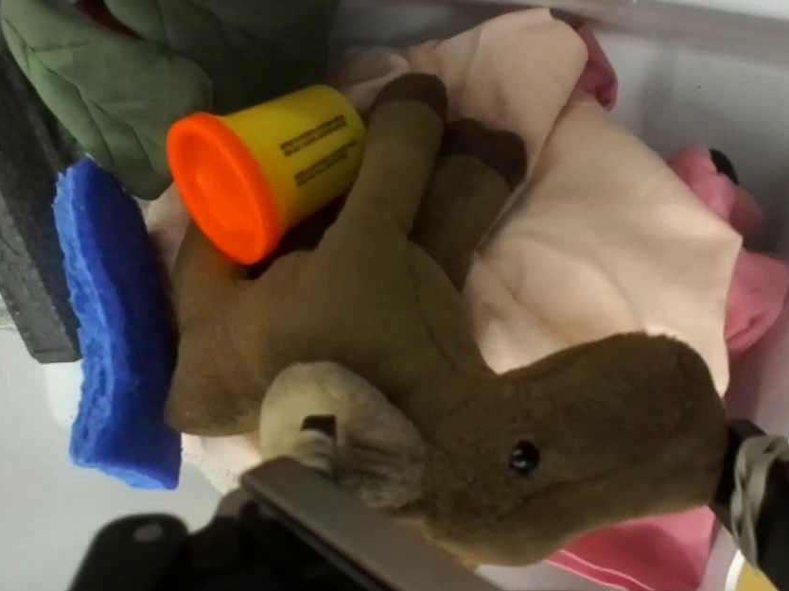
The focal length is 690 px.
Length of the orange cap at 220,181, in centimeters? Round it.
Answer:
5 cm
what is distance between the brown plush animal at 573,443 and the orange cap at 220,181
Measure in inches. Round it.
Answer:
5 in
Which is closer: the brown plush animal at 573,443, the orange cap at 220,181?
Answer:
The brown plush animal
